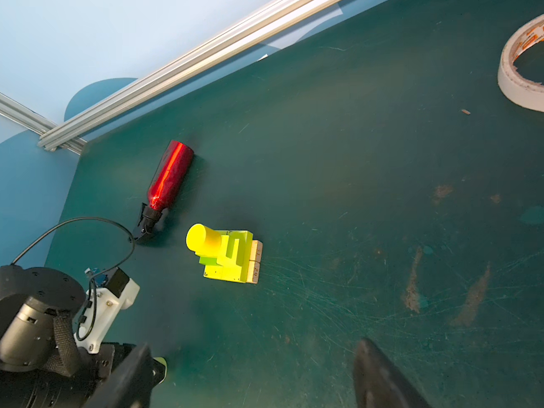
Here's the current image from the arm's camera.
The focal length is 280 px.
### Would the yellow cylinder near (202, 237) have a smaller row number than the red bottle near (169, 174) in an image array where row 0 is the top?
no

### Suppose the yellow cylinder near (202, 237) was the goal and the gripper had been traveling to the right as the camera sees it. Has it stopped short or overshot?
overshot

